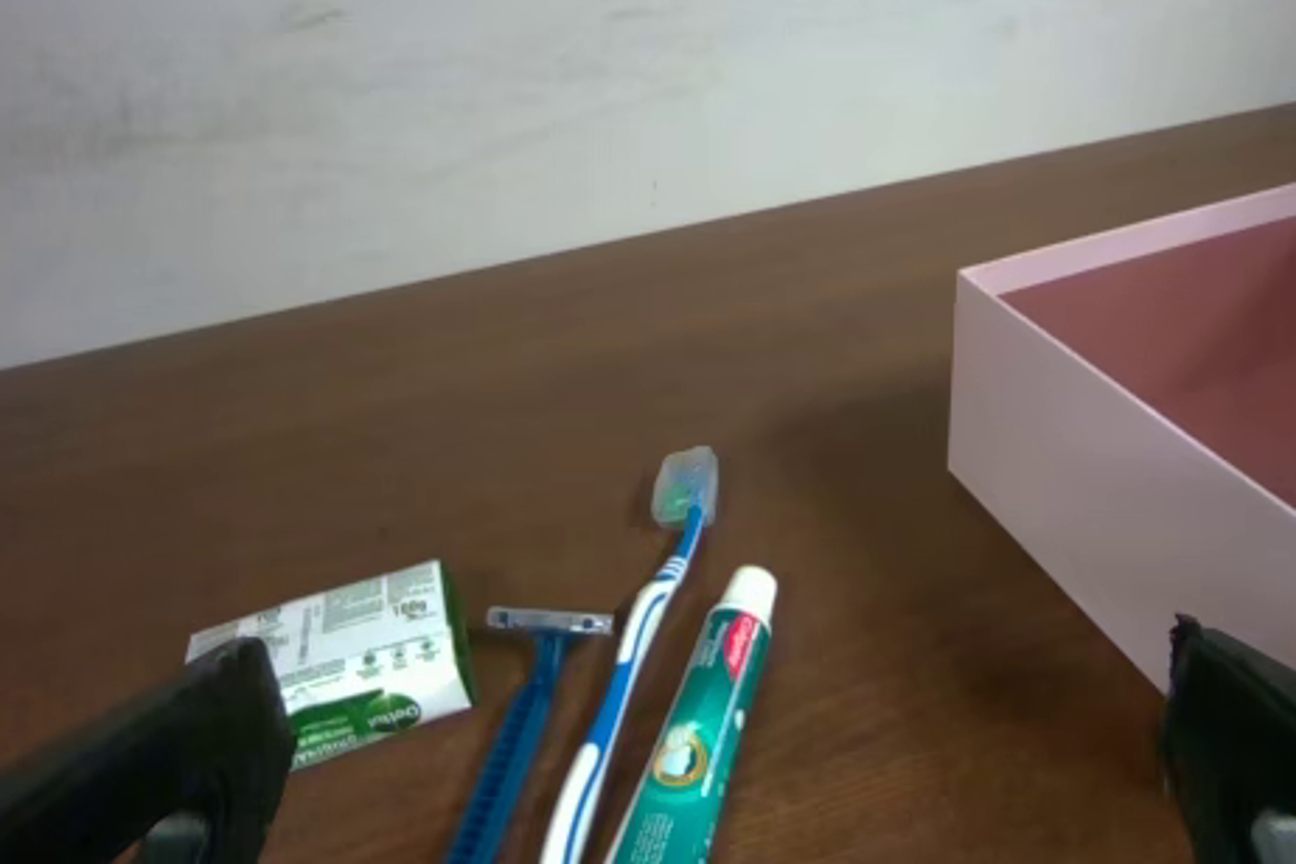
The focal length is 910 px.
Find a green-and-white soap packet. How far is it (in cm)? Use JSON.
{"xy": [352, 655], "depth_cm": 28.9}
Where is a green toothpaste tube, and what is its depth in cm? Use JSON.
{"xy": [708, 708], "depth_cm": 27.1}
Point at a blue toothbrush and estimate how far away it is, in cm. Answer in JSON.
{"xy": [629, 660], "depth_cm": 29.9}
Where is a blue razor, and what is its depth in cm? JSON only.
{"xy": [520, 725], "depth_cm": 28.8}
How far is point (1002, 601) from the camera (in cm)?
32.2
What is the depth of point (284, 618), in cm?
30.5
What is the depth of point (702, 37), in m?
0.582
